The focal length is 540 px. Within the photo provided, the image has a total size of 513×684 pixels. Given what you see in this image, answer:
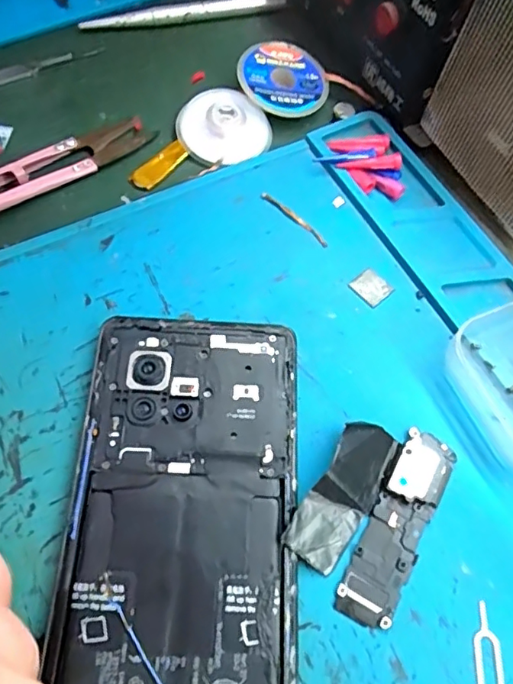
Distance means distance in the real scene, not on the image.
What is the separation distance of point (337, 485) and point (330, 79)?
0.660ft

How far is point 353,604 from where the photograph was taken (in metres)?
0.172

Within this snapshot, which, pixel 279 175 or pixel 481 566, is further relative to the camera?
pixel 279 175

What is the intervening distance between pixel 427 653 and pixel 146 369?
131mm

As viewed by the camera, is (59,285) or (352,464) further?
(59,285)

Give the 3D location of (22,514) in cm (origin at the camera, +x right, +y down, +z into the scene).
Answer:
(-7.8, 5.7, 17.9)

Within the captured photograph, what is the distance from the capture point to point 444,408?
0.662 ft

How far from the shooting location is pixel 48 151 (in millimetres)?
245

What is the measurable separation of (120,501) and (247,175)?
0.155 meters

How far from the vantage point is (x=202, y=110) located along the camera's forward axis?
0.836ft

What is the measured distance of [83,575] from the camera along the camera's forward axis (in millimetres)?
165

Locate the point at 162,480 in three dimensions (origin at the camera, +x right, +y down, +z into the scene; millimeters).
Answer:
(-32, 46, 179)

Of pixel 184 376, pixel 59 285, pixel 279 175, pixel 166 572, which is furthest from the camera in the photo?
pixel 279 175

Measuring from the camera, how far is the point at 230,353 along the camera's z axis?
0.201 meters

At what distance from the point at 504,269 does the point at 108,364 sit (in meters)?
0.167

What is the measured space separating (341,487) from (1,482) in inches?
4.53

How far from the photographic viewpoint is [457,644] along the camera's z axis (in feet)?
0.555

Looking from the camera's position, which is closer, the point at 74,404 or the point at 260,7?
the point at 74,404

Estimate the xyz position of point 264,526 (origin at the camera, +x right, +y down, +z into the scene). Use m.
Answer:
(0.003, 0.060, 0.174)

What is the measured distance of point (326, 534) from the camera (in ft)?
0.581

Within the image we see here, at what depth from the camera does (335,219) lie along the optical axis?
9.47 inches

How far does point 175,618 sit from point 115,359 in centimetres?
8.9

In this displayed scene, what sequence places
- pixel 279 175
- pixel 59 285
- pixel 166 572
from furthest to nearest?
1. pixel 279 175
2. pixel 59 285
3. pixel 166 572
